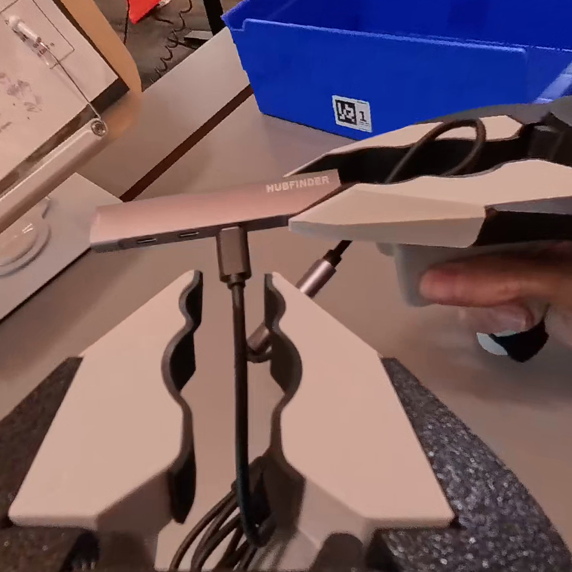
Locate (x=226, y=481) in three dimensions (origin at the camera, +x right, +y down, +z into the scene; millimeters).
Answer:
(-38, 121, 243)

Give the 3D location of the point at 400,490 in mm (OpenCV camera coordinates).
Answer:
(18, 34, 68)

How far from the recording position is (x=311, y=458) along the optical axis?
7.1cm

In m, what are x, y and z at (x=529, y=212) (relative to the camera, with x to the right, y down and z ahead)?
(0.074, -0.021, 0.144)

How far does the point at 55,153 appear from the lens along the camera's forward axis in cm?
31.3

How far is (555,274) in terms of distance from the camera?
0.171 m

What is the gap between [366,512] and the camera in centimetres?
6.4

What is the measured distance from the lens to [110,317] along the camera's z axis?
1.128ft

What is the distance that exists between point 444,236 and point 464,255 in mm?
27

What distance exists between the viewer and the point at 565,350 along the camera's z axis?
0.265 meters

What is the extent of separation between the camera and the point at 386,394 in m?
0.088

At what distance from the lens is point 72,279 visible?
382 mm

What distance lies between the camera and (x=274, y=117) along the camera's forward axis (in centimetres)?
48.8
